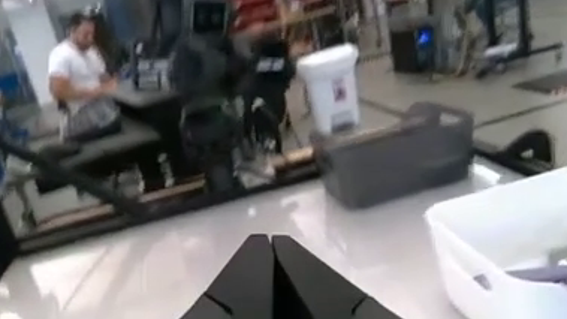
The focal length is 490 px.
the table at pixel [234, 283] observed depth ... 8 cm
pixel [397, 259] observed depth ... 54 cm
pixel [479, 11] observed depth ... 451 cm
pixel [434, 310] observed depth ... 45 cm
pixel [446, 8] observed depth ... 448 cm
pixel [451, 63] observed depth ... 454 cm
